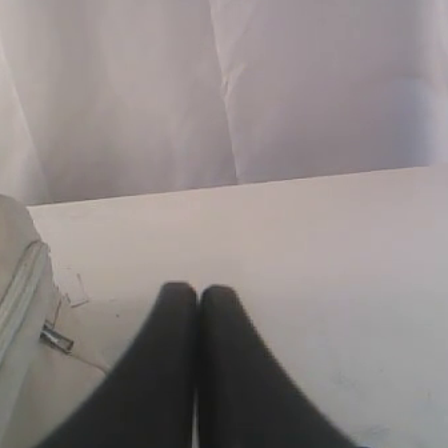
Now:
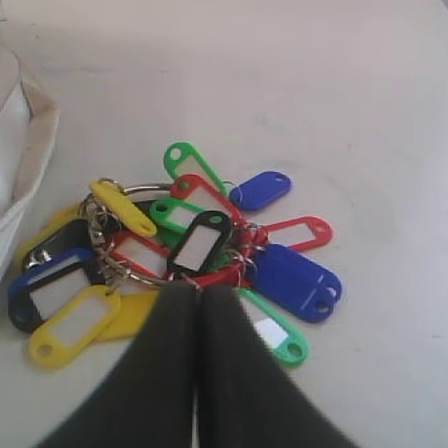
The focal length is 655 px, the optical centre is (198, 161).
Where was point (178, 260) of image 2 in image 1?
out of view
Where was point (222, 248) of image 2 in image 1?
out of view
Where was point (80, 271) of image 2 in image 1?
out of view
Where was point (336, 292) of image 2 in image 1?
out of view
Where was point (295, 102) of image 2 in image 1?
[366, 346]
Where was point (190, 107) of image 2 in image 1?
hidden
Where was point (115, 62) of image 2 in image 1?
hidden
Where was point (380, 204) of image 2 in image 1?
out of view
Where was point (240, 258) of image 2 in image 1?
out of view
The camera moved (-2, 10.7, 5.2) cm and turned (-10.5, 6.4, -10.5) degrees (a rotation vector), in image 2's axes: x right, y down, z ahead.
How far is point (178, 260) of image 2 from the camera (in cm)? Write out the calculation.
Match in image 1: out of view, so can't triangulate
Estimated depth ≈ 31.8 cm
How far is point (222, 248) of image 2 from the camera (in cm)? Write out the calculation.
Match in image 1: out of view, so can't triangulate
Estimated depth ≈ 31.8 cm
